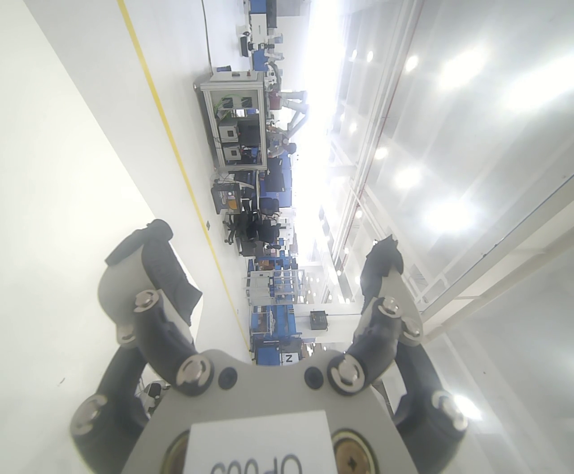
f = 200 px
<question>How far does the camera sit from the metal-framed cabinet at column 233, row 120?</question>
<answer>2.87 m</answer>
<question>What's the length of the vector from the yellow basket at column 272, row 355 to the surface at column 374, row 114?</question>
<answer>I can't find the yellow basket in this picture.</answer>
<question>Say the depth of the surface at column 85, row 372.</question>
<answer>0.35 m</answer>
